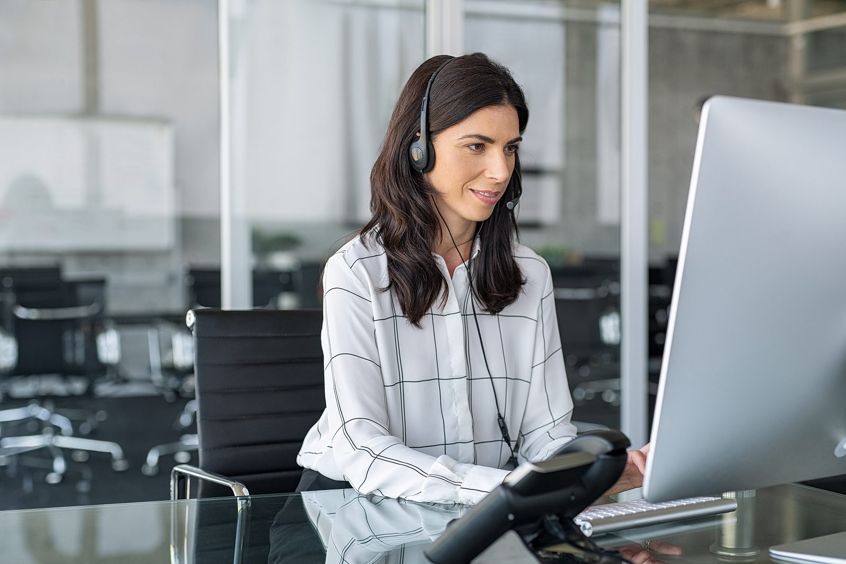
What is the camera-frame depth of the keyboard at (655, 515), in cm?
264.2
